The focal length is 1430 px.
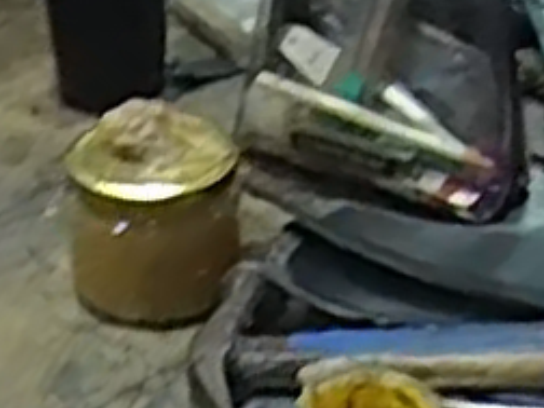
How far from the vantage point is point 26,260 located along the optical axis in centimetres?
76.8

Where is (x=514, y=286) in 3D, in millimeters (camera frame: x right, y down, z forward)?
(119, 40, 694)

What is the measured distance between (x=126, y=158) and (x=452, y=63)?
0.669 ft

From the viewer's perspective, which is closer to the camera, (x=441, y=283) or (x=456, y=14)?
(x=441, y=283)

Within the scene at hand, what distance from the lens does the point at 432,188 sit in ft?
2.577

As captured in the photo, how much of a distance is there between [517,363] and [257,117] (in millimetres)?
277

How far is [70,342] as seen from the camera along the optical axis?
700 millimetres

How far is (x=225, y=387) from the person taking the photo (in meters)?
0.637

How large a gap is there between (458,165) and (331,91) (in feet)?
0.292

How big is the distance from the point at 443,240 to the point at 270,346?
0.136m

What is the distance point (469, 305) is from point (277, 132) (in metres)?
0.201

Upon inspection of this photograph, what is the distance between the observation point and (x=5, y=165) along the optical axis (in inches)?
33.75

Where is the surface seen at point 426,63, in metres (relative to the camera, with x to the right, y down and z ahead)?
(0.088, -0.080, 0.805)

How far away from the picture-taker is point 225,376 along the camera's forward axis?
63.8 centimetres

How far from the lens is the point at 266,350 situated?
653mm

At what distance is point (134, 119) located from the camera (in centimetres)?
70.3

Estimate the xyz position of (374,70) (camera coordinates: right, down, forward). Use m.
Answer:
(0.059, -0.077, 0.823)

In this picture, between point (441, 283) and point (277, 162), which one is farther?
point (277, 162)

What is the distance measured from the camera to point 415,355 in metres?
0.643

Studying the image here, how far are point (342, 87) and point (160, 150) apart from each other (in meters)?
0.153
